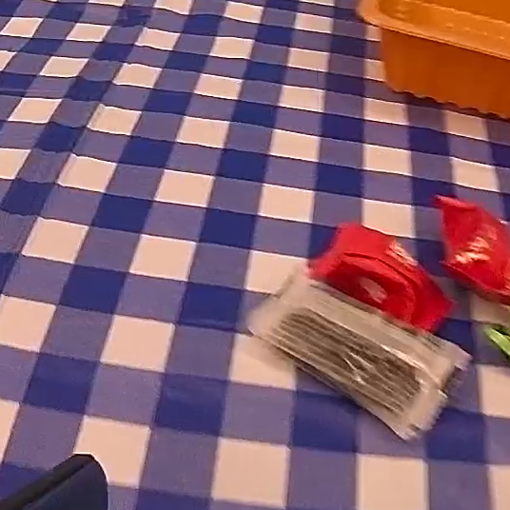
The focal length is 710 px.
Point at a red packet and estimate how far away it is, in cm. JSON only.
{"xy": [365, 264], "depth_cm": 32.4}
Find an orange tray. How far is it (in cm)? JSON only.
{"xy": [508, 2], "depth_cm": 57.5}
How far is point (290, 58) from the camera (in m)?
0.493
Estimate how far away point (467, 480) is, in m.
0.282
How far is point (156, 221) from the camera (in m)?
0.357
